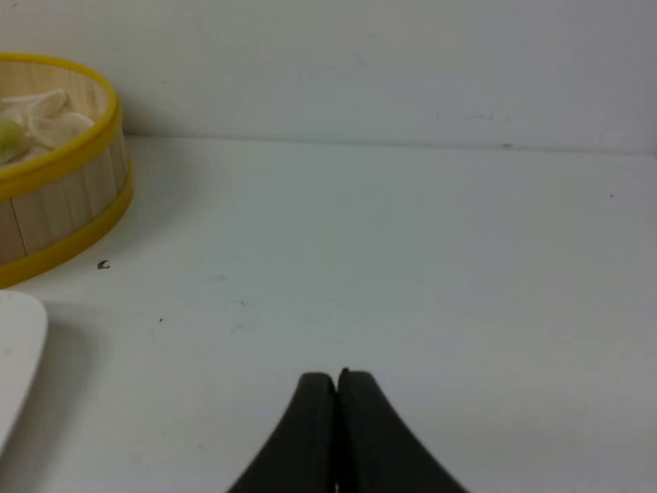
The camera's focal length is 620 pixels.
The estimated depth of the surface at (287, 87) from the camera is 56.1 cm.
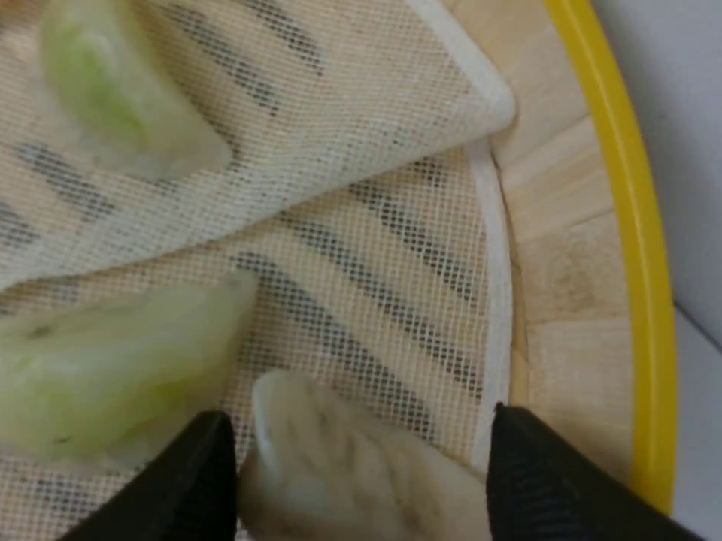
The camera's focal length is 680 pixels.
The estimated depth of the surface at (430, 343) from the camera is 14.3 cm.
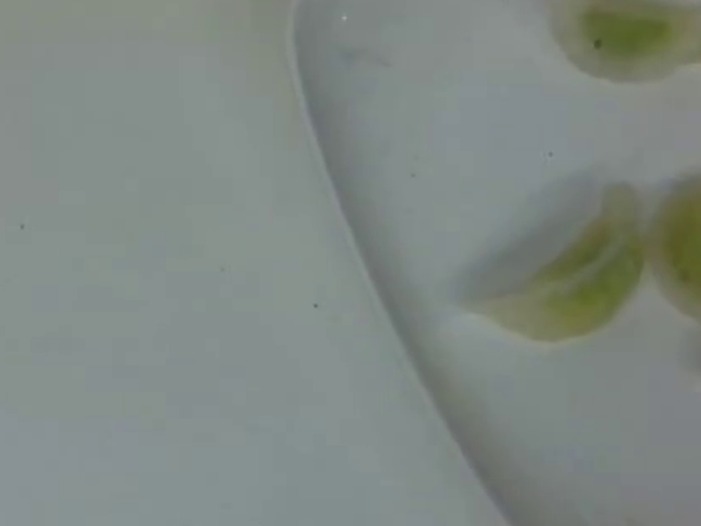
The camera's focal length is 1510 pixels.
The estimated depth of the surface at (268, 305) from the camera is 46.4 cm.
